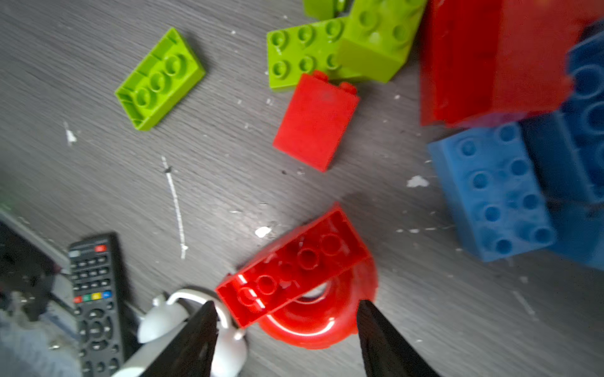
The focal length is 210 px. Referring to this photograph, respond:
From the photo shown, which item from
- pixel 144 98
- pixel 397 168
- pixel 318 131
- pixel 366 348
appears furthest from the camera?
pixel 144 98

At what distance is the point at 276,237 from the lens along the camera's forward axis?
15.2 centimetres

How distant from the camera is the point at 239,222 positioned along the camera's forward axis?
157 millimetres

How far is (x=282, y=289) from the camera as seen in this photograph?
0.13 m

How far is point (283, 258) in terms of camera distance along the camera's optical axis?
13.0 cm

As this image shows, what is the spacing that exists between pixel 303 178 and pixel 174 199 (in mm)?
104

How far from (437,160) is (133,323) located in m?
0.26

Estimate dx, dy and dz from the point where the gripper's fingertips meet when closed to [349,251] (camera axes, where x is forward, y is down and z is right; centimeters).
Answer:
(2.8, -1.7, 3.5)

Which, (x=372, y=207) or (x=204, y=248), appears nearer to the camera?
(x=372, y=207)

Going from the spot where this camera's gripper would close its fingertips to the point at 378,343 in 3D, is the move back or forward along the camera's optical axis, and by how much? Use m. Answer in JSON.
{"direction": "back", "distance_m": 0.020}

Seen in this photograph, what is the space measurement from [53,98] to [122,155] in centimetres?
8.4

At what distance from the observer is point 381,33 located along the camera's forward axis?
96mm

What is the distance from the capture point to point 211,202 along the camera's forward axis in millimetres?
160

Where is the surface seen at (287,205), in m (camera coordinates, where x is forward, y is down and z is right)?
(0.147, 0.010, -0.002)

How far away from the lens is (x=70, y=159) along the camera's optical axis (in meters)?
0.19

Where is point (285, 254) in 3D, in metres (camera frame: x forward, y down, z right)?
(0.130, 0.037, -0.003)

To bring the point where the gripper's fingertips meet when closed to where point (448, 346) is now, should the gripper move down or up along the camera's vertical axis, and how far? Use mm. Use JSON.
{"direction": "down", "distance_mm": 41}

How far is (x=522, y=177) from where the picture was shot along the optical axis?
0.10 m

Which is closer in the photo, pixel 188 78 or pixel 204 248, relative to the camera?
pixel 188 78

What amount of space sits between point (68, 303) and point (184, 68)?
0.24 meters

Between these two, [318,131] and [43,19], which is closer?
[318,131]

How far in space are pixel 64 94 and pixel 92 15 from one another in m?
0.07

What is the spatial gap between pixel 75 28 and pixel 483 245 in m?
0.32

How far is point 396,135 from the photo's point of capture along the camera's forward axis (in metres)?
0.13

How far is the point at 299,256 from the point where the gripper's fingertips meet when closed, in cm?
3.5

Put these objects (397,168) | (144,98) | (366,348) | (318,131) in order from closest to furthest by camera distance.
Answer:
(366,348) < (318,131) < (397,168) < (144,98)

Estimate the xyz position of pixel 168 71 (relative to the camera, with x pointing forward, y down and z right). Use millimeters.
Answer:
(146, -77, -84)
